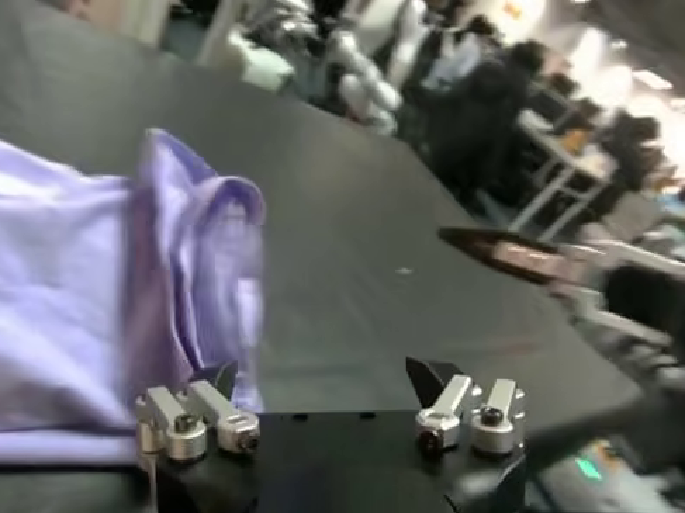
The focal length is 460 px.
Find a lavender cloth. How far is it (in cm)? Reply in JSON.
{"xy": [21, 322], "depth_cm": 19.9}
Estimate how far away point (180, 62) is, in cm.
60.0
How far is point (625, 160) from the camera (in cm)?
336.9
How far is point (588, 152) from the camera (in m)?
3.108
